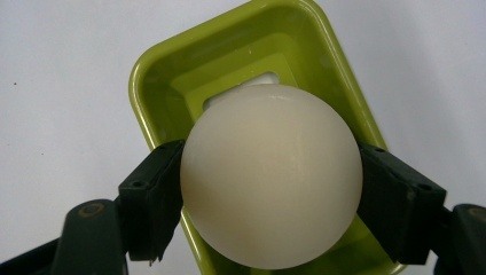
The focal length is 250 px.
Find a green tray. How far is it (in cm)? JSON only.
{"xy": [271, 37], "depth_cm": 12.2}
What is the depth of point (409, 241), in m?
0.066
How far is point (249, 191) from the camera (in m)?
0.076
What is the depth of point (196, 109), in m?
0.132
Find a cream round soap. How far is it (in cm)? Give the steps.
Position in the image: (272, 173)
Edge pixels: (181, 177), (361, 177)
Size in pixels = 361 - 181 = 180 px
Real size ≈ 5.9 cm
Distance = focal length * real size / size in pixels = 250 * 5.9 / 180 = 8.2 cm
